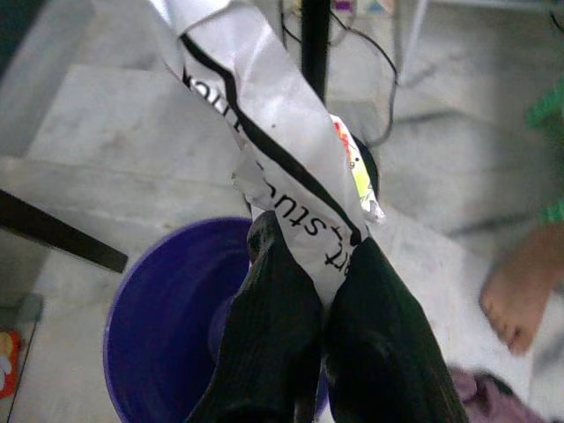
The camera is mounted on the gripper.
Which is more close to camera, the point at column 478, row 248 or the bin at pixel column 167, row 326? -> the bin at pixel column 167, row 326
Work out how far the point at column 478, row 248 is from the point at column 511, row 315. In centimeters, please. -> Roughly 13.1 cm in a straight line.
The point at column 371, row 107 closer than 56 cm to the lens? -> Nope.
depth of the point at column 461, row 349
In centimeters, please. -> Its depth is about 63.5 cm.
